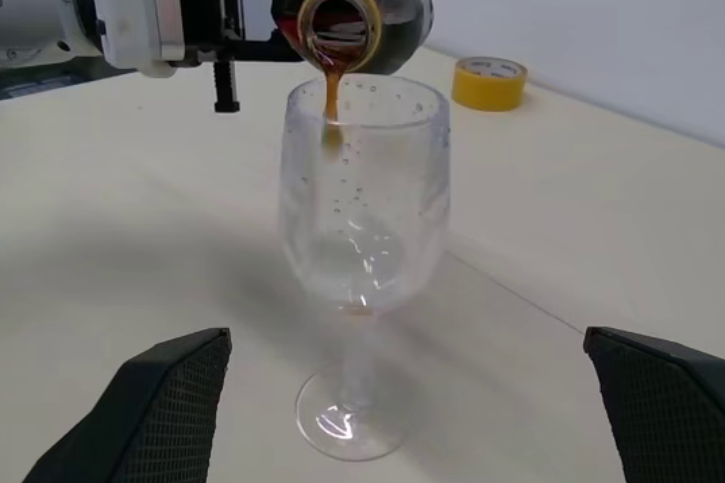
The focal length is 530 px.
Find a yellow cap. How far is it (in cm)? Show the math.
Location: (488, 84)
Edges: (455, 79), (522, 89)
Size in the image = √((522 - 455)² + (89 - 79)²) = 68 px
Actual size ≈ 8.3 cm
Depth = focal length · actual size / size in the image = 530 · 8.3 / 68 = 64.7 cm
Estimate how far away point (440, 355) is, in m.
0.34
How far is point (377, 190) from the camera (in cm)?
19.1
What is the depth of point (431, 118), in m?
0.19
